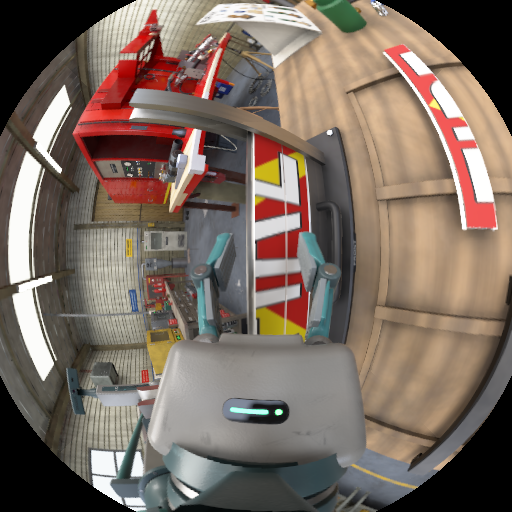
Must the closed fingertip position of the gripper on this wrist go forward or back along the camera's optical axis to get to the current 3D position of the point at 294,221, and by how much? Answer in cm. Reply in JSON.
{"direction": "forward", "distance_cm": 4.5}

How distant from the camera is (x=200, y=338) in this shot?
67 mm

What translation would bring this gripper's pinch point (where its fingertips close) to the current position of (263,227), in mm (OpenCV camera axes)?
(-1, -24, 21)

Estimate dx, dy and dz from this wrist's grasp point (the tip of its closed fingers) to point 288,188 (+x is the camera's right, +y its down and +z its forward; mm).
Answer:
(28, -72, 39)

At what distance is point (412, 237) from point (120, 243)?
20.602ft

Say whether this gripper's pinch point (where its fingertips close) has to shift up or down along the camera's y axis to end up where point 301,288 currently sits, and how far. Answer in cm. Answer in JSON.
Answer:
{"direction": "down", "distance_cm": 4.0}

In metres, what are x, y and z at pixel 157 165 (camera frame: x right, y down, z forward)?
(-1.599, -1.469, 2.170)

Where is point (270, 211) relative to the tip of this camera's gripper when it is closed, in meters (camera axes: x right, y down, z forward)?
(0.006, -0.041, 0.026)

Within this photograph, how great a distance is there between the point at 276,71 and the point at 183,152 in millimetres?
1234

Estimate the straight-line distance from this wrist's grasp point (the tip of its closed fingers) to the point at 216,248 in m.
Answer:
0.040

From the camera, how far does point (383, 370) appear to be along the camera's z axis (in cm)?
14.4

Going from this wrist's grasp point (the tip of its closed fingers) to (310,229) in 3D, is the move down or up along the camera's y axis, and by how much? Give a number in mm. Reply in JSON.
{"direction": "up", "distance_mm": 29}

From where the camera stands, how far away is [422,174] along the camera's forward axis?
0.108m

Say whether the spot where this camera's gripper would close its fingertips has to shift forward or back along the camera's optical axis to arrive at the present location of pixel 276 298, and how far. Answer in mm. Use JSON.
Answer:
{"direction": "forward", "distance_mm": 33}

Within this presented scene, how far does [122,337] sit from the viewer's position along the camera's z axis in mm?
4259

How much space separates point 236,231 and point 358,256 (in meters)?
2.173

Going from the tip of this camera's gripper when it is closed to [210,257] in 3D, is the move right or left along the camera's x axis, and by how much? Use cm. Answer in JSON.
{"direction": "left", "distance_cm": 4.0}

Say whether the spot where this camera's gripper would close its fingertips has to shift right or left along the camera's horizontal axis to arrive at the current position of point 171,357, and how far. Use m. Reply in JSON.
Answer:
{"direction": "left", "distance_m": 0.038}

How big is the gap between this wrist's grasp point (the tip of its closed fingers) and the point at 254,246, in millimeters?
20

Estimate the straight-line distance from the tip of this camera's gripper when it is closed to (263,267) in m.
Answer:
0.026
